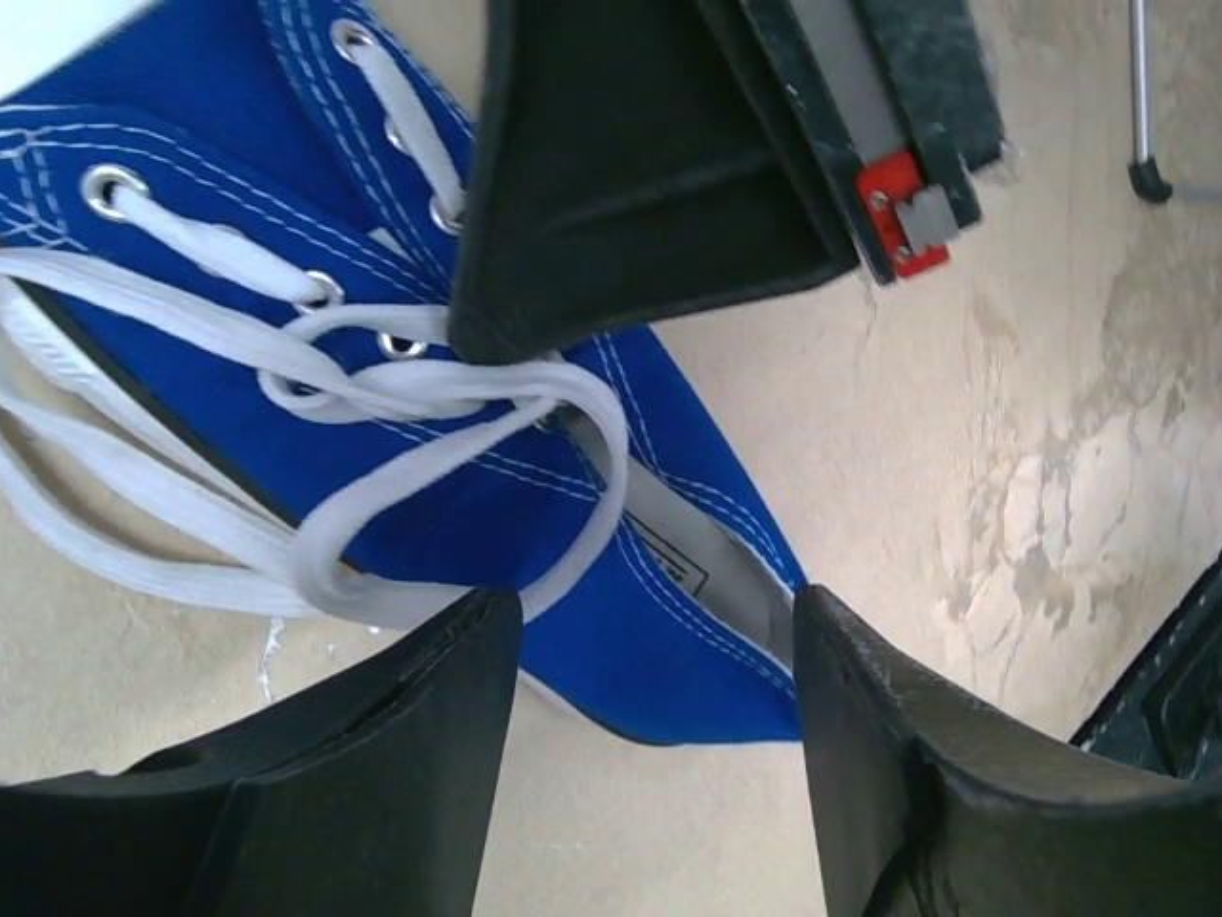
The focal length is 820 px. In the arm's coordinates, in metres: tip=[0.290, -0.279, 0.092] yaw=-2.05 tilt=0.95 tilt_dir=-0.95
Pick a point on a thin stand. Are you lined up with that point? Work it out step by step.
Thin stand: at (1144, 115)
Spot straight below the gripper: (573, 579)
Offset right in the picture ≈ 0.290 m
Offset up in the picture ≈ 0.177 m
Picture right, in the arm's axes = (cos(yaw), sin(yaw)) = (cos(-2.05), sin(-2.05)) = (-0.461, -0.887)
Picture up, in the arm's axes = (-sin(yaw), cos(yaw)) = (0.887, -0.461)
Move = offset right * picture right + offset up * picture up = 0.290 * (-0.461, -0.887) + 0.177 * (0.887, -0.461) = (0.023, -0.339) m
New position = tip + move = (0.290, -0.279) + (0.023, -0.339) = (0.313, -0.618) m
Distance to move = sqrt(0.023^2 + (-0.339)^2) = 0.340 m
Lined up (within 0.02 m)? 0.340 >= 0.02, so no
